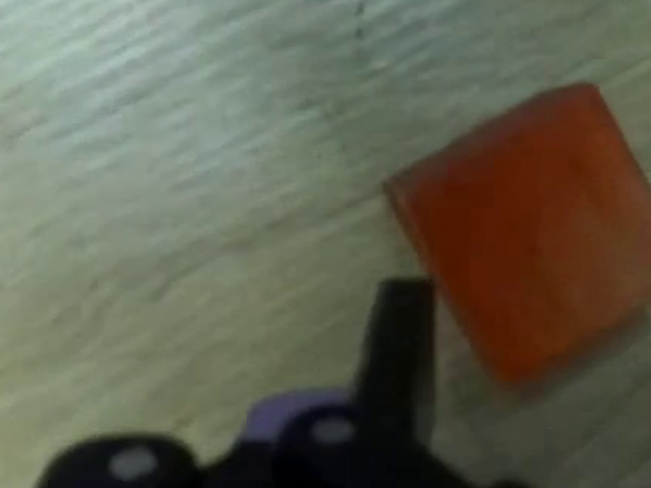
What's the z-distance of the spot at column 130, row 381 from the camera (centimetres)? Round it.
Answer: 23 cm
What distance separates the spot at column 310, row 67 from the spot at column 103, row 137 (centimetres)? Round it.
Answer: 4 cm
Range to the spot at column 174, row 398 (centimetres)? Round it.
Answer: 23 cm
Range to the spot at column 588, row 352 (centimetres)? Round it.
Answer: 23 cm
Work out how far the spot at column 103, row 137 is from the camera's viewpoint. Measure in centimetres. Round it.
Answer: 22 cm
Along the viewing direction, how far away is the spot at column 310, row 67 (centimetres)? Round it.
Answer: 22 cm
